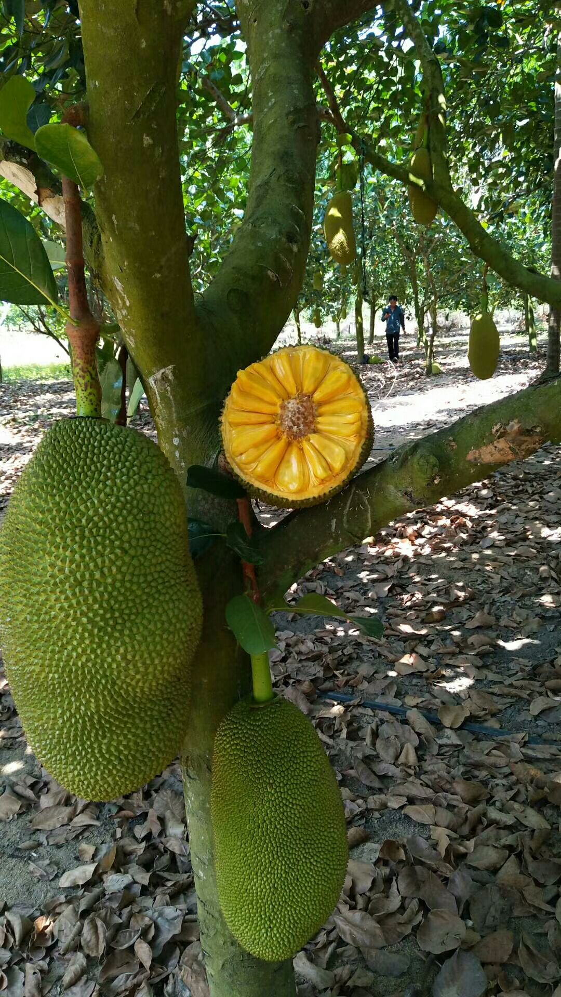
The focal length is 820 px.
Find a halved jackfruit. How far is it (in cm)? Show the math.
Position in the image: (295, 426)
Edges: (274, 503), (318, 348)
Span in the image = √((318 − 274)² + (503 − 348)²) = 161 px
True span ≈ 20.0 cm
Depth = focal length × true span / span in the image = 820 × 20.0 / 161 = 101.9 cm
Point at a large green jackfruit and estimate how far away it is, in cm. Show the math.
Position in the image: (275, 829)
Edges: (267, 703), (282, 958)
Span in the image = √((282 − 267)² + (958 − 703)²) = 255 px
True span ≈ 33.9 cm
Depth = focal length × true span / span in the image = 820 × 33.9 / 255 = 109.0 cm
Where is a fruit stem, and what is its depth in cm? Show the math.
Position in the image: (80, 310)
Edges: (66, 176), (92, 418)
Span in the image = √((92 − 66)² + (418 − 176)²) = 243 px
True span ≈ 28.3 cm
Depth = focal length × true span / span in the image = 820 × 28.3 / 243 = 95.5 cm
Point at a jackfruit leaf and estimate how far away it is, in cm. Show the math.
Position in the image: (331, 610)
Edges: (269, 606), (382, 627)
Span in the image = √((382 − 269)² + (627 − 606)²) = 115 px
True span ≈ 16.1 cm
Depth = focal length × true span / span in the image = 820 × 16.1 / 115 = 114.8 cm
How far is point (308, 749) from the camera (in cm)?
112.6
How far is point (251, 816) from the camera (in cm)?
108.0
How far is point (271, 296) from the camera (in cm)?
126.3
